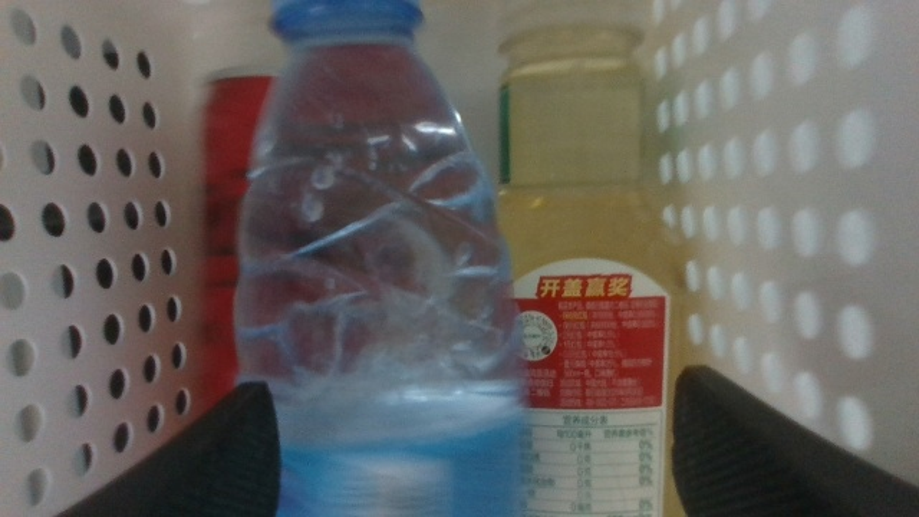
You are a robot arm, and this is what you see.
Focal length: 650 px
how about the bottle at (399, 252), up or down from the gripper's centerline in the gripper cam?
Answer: Camera frame says up.
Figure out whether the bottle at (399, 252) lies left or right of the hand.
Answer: My answer: left.
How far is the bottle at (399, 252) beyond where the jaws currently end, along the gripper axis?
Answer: 6.4 cm from the fingertips.
